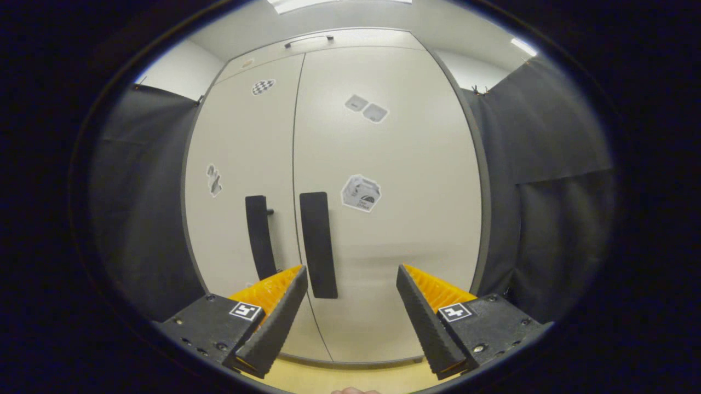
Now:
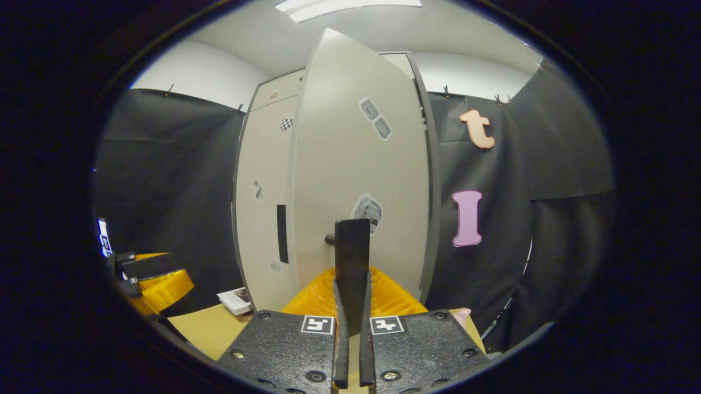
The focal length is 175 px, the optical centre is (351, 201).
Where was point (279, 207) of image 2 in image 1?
[249, 198]
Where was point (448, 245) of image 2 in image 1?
hidden
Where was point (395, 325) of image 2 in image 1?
on the gripper
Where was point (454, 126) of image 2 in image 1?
hidden
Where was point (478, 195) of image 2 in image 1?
hidden
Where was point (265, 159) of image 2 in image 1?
[224, 134]
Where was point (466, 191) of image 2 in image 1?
hidden
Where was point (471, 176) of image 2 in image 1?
hidden
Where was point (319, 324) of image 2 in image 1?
on the gripper
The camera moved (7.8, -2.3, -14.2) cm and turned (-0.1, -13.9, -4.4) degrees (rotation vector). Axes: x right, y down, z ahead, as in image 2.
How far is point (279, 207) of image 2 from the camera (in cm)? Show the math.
Same point in image 1: (249, 198)
Lens distortion: too large to triangulate
Depth by eye ≈ 36.2 cm
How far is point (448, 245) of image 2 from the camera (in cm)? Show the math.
Same point in image 1: hidden, so can't triangulate
Depth by eye ≈ 79.0 cm
